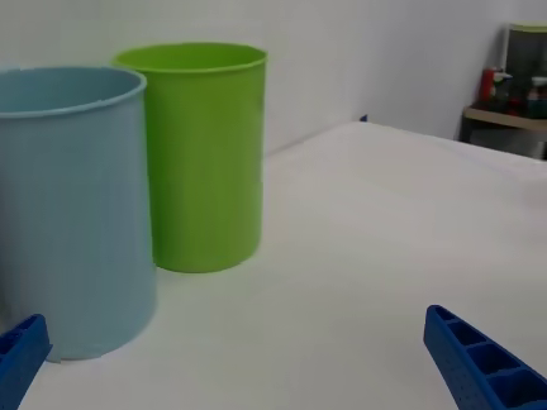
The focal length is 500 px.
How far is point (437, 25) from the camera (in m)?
1.182
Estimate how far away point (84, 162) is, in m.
0.362
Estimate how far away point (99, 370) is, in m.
0.420
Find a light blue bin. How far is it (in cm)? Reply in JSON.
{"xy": [56, 189], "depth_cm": 36.0}
